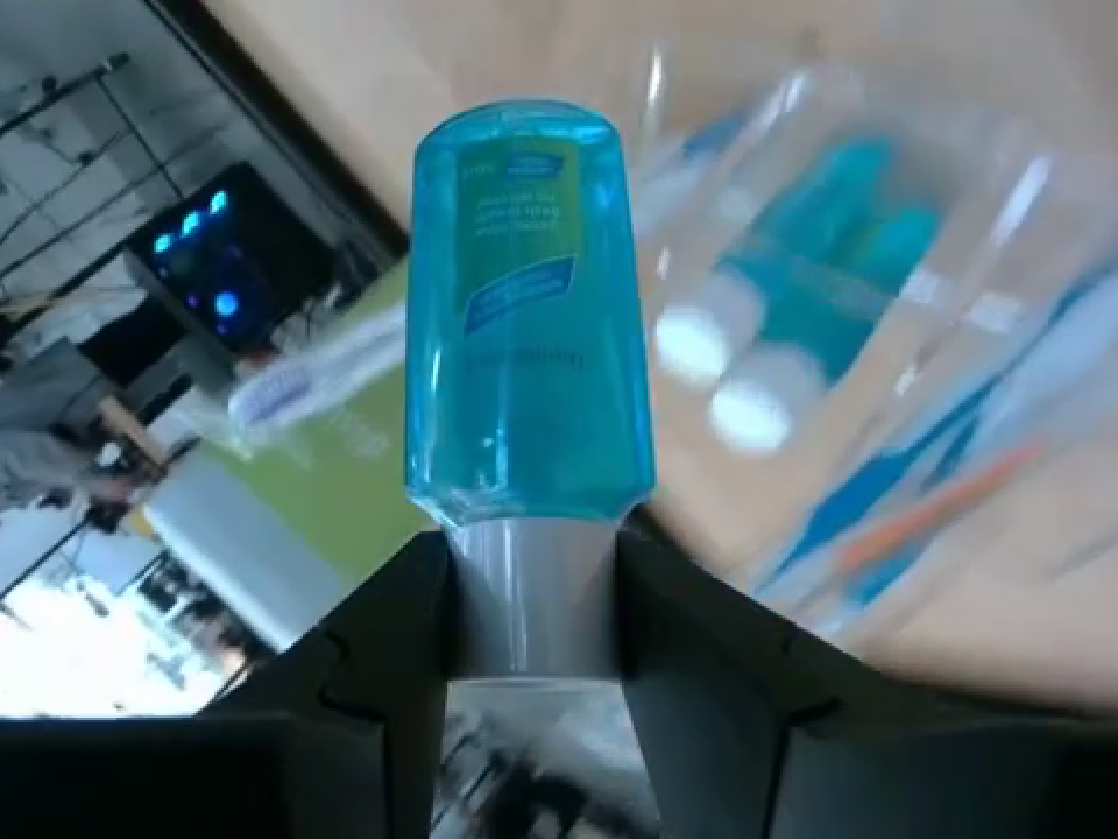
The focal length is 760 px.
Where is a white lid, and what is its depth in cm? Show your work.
Pixel: (769, 392)
Opposite edges: (734, 370), (796, 424)
Span in pixels = √((796 − 734)² + (424 − 370)²) = 82 px
Physical span ≈ 2.0 cm
Depth = focal length × physical span ÷ span in pixels = 760 × 2.0 ÷ 82 = 18.5 cm
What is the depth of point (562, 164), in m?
0.122
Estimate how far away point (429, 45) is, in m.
0.312
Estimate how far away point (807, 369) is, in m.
0.187
